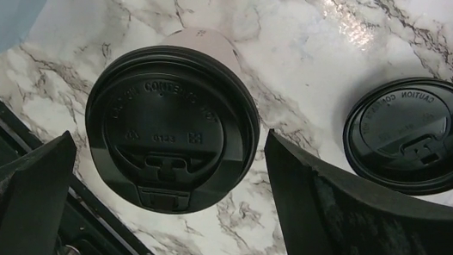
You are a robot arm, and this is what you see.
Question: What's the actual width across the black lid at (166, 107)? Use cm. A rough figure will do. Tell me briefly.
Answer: For the black lid at (166, 107), the width is 8cm.

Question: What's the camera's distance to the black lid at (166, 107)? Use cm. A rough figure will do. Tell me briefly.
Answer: The black lid at (166, 107) sits 16cm from the camera.

